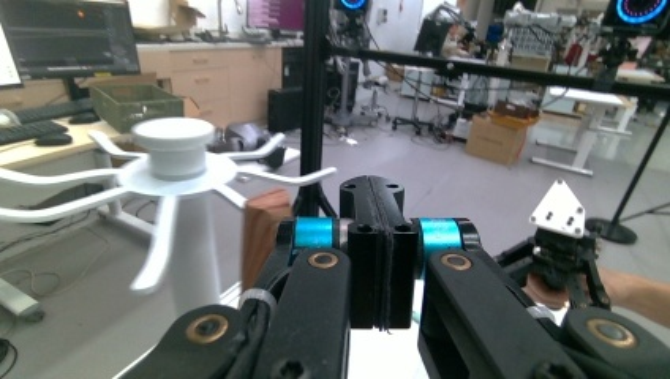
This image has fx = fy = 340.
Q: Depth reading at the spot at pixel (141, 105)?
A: 1.36 m.
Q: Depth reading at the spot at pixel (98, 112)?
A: 1.50 m.
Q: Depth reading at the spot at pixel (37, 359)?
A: 1.16 m.
